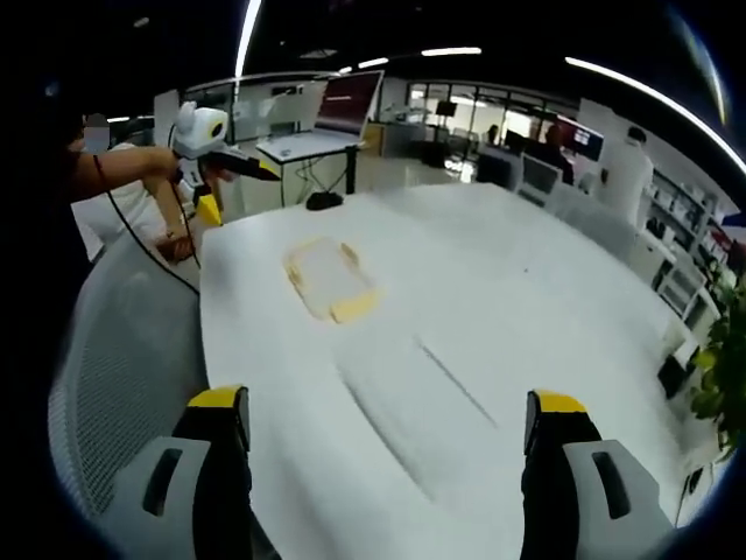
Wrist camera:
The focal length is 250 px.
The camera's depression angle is 39 deg.
